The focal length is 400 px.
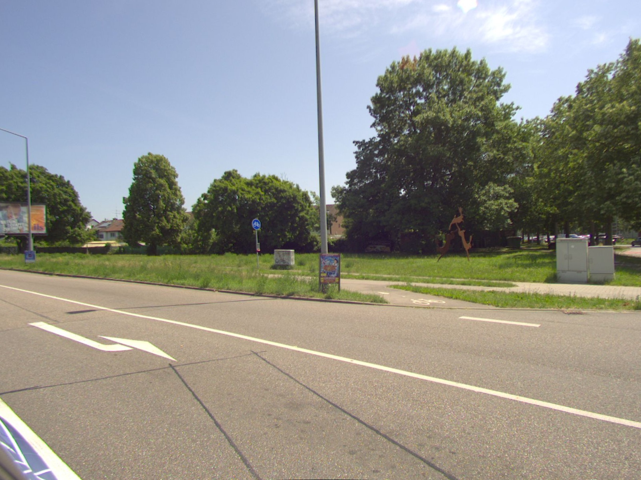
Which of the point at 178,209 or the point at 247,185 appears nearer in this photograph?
the point at 247,185

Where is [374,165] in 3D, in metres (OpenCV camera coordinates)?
(5.75, -7.71, 42.10)

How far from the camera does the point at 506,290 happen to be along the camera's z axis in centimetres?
1293

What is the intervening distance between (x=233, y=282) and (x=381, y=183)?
30144mm

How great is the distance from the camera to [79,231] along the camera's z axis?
2732 inches

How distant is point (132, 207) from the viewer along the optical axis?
57811mm

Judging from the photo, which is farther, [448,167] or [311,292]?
[448,167]

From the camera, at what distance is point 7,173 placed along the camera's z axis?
209ft

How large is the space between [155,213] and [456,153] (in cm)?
4164

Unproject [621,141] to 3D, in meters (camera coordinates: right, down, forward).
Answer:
(16.74, -5.34, 21.90)

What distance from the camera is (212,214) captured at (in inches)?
1931

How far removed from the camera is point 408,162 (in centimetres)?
3820

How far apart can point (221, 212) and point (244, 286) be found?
111 ft

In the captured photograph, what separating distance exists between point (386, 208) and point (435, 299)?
29505mm

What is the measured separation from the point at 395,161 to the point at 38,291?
36872 mm

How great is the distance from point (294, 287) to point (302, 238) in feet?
131

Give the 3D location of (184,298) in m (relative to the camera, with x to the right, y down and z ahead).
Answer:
(-4.10, 1.73, 12.16)

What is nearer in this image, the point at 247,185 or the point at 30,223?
the point at 30,223

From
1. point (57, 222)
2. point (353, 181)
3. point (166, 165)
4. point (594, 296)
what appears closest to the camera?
point (594, 296)

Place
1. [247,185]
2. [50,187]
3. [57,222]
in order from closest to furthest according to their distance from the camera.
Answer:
[247,185]
[50,187]
[57,222]

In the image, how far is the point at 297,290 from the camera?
12.2 metres

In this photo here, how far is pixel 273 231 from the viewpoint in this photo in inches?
1876

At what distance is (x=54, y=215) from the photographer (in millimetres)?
67103
